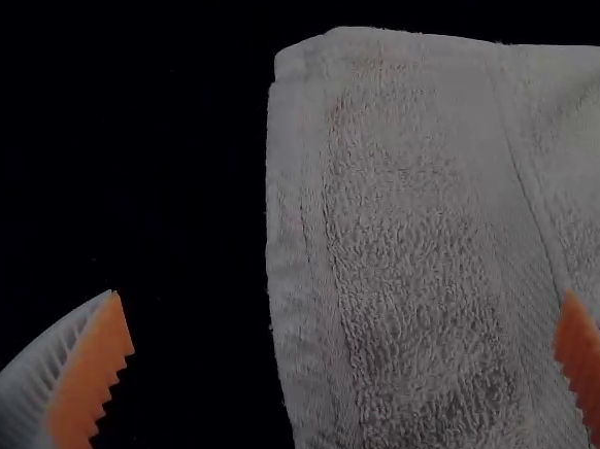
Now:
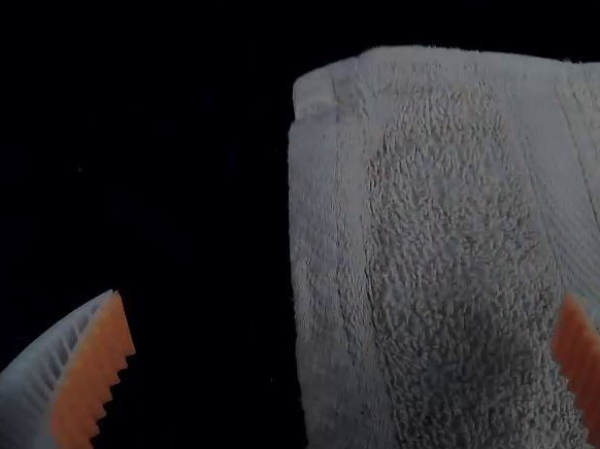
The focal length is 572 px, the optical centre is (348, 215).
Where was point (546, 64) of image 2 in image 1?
[479, 44]
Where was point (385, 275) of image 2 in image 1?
[336, 196]
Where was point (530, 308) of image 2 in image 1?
[453, 227]
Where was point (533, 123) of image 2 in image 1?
[463, 88]
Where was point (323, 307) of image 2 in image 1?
[288, 218]
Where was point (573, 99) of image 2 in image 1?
[500, 71]
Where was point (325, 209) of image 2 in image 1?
[293, 146]
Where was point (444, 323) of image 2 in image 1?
[382, 234]
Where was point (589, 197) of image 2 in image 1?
[508, 146]
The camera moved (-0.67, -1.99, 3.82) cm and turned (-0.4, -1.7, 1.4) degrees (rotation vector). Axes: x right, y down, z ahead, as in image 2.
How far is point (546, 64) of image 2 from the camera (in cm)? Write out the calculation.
Same point in image 1: (479, 44)
Lens distortion: too large to triangulate
Depth ≈ 15.4 cm
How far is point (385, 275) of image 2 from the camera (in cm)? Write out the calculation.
Same point in image 1: (336, 196)
Lens distortion: small
Corrected for the turn = (336, 196) rotated by (0.4, 1.7, -1.4) degrees = (352, 192)
Parallax in y = 192 − 275 = -83 px
Pixels from centre = 192 − 215 = -23 px
Depth = (focal length × move down − pixels from centre × move ahead) / parallax = (572 × (-1.99) − (-23) × 3.82) / (-83) = (-1138.28 − (-87.86)) / (-83) = -1050.42 / (-83) = 12.7 cm
